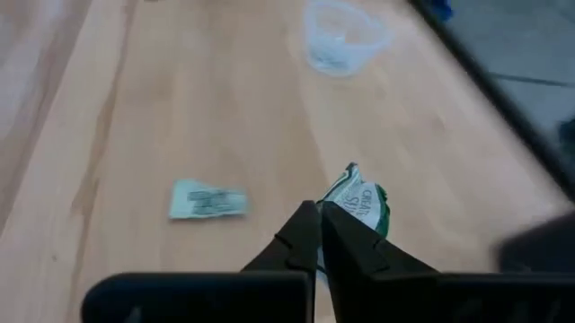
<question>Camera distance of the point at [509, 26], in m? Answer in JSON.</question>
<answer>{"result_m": 3.083}</answer>
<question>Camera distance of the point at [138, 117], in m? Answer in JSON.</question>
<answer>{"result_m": 0.264}</answer>
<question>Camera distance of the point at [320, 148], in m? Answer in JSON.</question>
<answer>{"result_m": 0.296}</answer>
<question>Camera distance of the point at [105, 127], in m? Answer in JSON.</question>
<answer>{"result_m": 0.250}</answer>
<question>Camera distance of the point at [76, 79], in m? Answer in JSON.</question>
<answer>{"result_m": 0.273}</answer>
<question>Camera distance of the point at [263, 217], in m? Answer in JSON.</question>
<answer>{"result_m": 0.238}</answer>
